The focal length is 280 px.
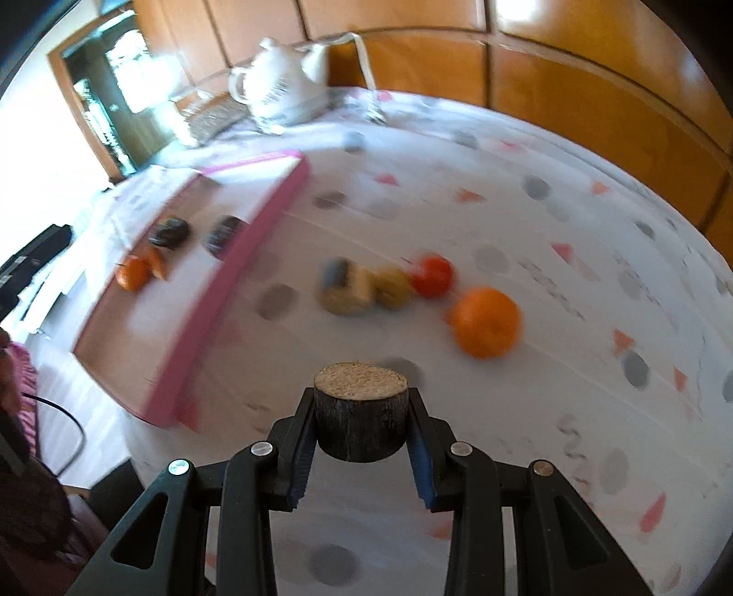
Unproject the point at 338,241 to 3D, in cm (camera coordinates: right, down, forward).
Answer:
(-1.8, -6.4, 22.4)

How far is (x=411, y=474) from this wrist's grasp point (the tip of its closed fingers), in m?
0.052

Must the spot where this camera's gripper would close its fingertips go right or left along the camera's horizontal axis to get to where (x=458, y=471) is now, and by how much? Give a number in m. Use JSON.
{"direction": "right", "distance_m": 0.027}

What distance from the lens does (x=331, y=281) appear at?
0.552 ft

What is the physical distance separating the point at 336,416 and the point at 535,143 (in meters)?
0.391

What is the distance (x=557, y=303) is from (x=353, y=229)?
0.570ft

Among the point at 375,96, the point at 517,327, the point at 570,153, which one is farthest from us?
the point at 375,96

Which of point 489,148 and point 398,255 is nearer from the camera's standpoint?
point 398,255

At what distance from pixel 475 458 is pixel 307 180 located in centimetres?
30.2

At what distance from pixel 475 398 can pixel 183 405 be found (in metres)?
0.194

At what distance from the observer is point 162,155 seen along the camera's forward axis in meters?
0.613

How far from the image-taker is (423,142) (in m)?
0.271

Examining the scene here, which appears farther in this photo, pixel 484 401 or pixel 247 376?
pixel 247 376

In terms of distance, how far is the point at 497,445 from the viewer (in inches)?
5.20

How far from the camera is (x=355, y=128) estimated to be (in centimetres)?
29.5

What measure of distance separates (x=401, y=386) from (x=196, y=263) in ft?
0.789

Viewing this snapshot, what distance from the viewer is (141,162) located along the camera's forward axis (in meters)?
2.648

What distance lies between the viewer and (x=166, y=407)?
154mm

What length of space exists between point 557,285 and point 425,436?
174 mm

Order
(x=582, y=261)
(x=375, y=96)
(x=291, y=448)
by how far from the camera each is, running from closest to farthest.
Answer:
(x=291, y=448), (x=582, y=261), (x=375, y=96)

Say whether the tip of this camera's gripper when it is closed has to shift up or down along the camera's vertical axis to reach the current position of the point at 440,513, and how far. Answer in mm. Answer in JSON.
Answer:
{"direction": "down", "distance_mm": 63}

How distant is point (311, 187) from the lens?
0.272m

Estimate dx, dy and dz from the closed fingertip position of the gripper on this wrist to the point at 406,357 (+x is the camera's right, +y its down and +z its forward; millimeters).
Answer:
(27, -14, 38)

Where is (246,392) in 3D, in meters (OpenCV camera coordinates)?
(-0.073, 0.046, 0.167)

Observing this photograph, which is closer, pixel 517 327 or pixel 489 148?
pixel 517 327

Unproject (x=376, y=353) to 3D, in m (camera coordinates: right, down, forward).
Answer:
(0.010, 0.020, 0.171)

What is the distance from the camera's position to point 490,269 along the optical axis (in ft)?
0.636
